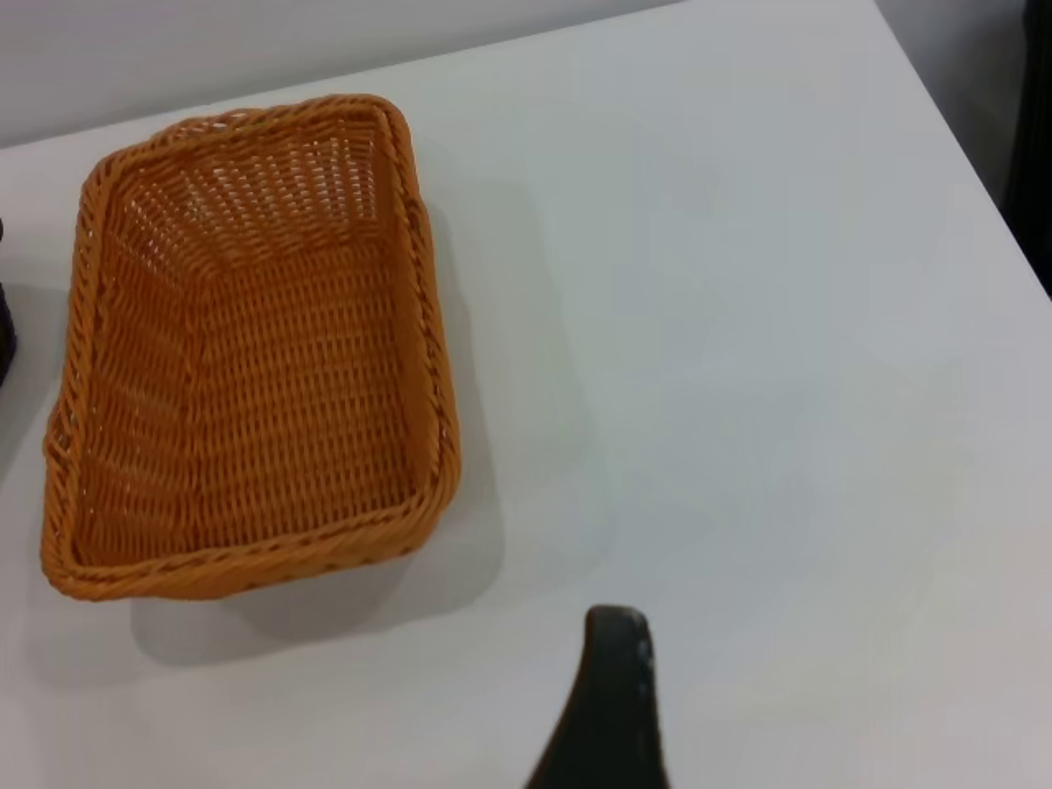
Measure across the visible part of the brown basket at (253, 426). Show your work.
True size ~ 19.5 cm
Opposite edges: (63, 377), (442, 322)
Apparent size = sqrt((442 - 63)**2 + (377 - 322)**2) = 383 px
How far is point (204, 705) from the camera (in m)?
0.496
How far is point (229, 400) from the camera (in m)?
0.588
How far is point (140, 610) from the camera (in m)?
0.529
